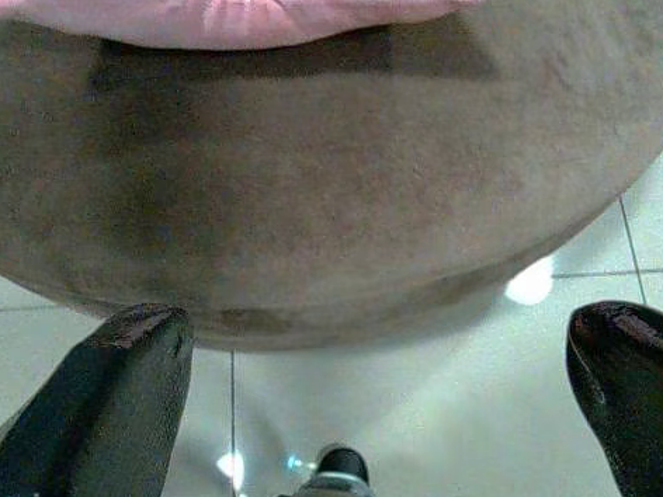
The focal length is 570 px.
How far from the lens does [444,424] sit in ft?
2.339

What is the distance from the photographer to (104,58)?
425mm

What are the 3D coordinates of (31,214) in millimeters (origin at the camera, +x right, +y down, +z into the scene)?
(-219, -25, 417)

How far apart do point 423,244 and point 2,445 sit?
368mm

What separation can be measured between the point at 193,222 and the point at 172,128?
0.068 metres

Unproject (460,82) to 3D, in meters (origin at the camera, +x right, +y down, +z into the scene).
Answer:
(0.092, -0.119, 0.417)

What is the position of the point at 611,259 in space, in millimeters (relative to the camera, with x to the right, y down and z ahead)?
(382, 15, 780)

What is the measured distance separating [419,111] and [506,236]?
112mm

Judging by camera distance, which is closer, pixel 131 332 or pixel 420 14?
pixel 131 332

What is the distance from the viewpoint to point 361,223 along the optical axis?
1.333 ft

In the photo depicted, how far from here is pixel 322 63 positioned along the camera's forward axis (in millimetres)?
410

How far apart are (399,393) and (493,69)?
0.441 metres

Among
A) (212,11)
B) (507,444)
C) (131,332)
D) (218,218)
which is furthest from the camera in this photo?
(507,444)

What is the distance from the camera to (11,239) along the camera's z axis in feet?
1.388

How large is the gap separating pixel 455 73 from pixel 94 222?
280 millimetres

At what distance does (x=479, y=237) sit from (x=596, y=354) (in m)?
0.336

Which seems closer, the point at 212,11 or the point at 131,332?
the point at 131,332

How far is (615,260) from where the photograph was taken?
2.559ft

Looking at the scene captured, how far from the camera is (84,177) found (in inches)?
16.15

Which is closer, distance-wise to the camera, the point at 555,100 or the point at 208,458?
the point at 555,100

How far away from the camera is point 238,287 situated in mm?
412

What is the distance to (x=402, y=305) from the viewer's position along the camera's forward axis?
1.521 ft

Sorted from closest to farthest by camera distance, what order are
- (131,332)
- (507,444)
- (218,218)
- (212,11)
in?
(131,332) < (212,11) < (218,218) < (507,444)
